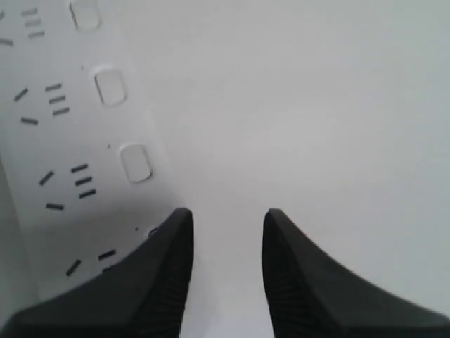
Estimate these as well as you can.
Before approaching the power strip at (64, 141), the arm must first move 7.7 centimeters left and 2.2 centimeters up.
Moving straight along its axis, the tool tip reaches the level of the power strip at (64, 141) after 5.7 centimeters.
